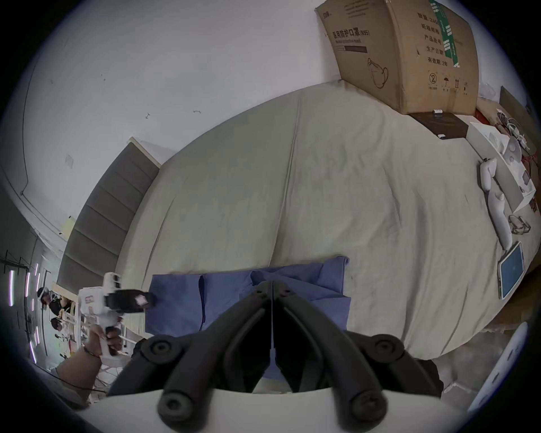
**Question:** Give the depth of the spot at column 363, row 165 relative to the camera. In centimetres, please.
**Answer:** The picture puts the spot at column 363, row 165 at a depth of 29.7 centimeters.

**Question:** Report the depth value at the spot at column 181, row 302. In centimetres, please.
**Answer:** Seen from the camera, the spot at column 181, row 302 lies at a depth of 29.2 centimeters.

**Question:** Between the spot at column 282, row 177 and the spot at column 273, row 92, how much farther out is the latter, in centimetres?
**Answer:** In this image, the spot at column 273, row 92 is behind the spot at column 282, row 177 by roughly 40.2 centimeters.

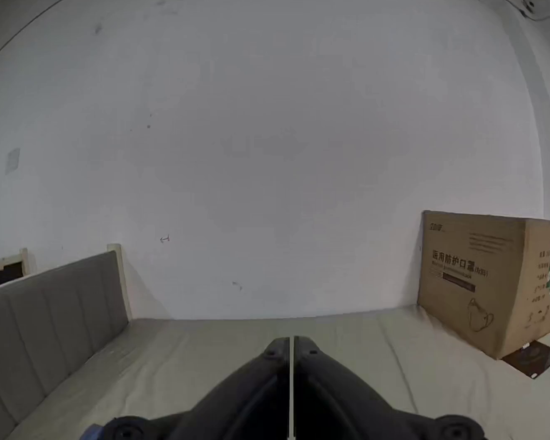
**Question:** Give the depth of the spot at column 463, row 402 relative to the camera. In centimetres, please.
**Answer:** The picture puts the spot at column 463, row 402 at a depth of 34.8 centimeters.

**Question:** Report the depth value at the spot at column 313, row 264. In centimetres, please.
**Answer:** Seen from the camera, the spot at column 313, row 264 lies at a depth of 103.2 centimeters.

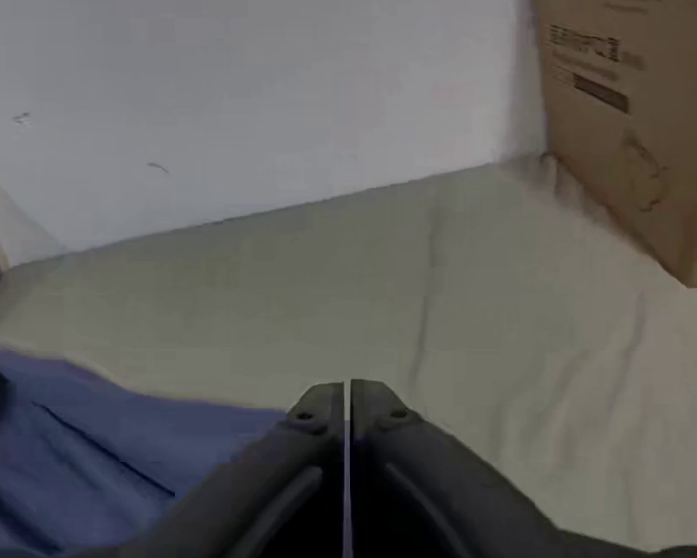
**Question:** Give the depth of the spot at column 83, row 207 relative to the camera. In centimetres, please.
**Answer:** The picture puts the spot at column 83, row 207 at a depth of 114.6 centimeters.

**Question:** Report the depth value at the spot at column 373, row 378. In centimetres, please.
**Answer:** Seen from the camera, the spot at column 373, row 378 lies at a depth of 60.9 centimeters.

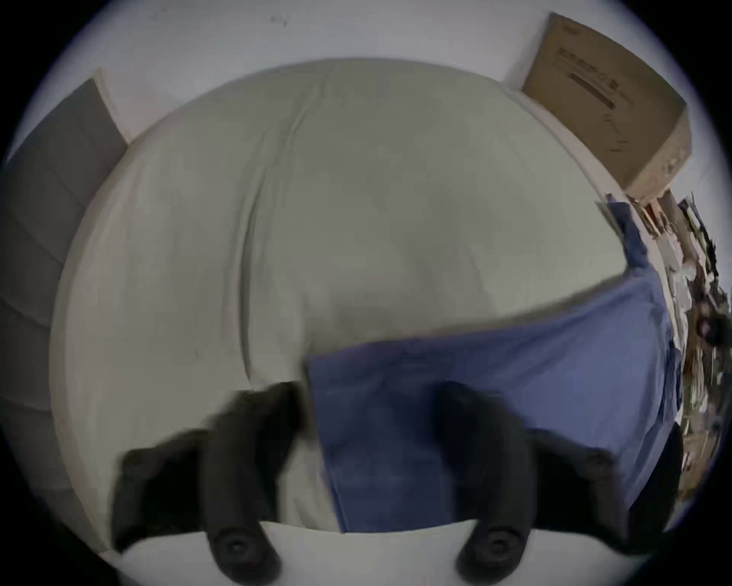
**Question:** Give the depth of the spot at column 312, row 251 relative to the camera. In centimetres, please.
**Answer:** The picture puts the spot at column 312, row 251 at a depth of 13.9 centimeters.

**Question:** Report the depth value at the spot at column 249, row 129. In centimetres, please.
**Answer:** Seen from the camera, the spot at column 249, row 129 lies at a depth of 21.1 centimeters.

